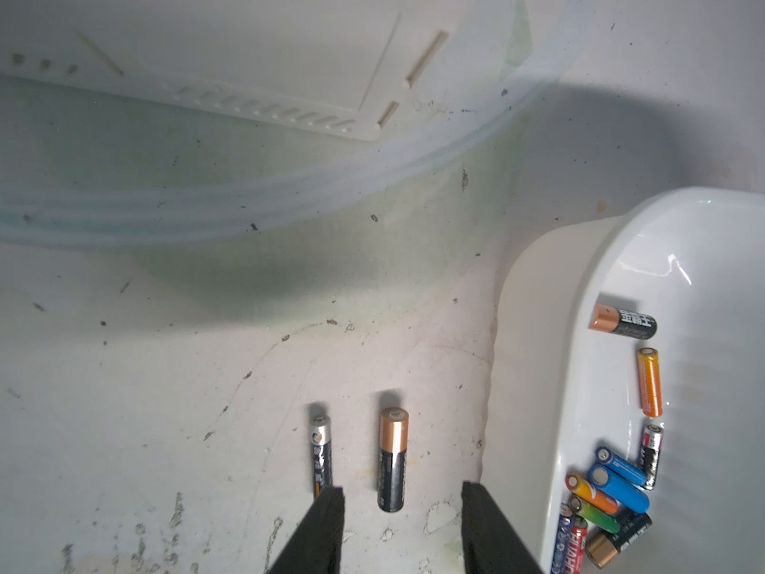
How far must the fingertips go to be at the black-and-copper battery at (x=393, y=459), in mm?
66
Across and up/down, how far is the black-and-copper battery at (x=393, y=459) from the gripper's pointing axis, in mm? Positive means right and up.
(-4, -46)
